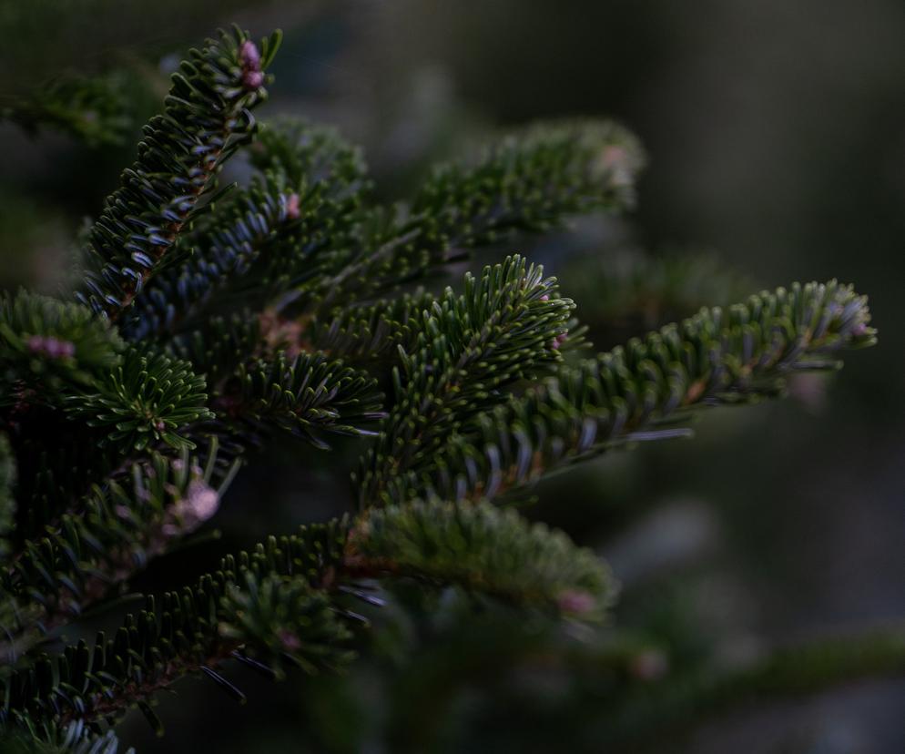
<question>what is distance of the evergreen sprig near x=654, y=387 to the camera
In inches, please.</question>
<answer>11.1in, roughly.</answer>
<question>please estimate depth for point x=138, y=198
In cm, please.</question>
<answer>It's roughly 26.5cm from the lens.</answer>
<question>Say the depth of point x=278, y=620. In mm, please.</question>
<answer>Somewhere near 246mm.</answer>
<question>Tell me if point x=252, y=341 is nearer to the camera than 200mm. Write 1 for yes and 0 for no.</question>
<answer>0</answer>
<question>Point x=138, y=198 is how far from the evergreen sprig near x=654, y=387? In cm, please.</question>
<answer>About 11.9cm.</answer>
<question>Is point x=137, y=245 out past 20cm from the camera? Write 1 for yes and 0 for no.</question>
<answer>1</answer>
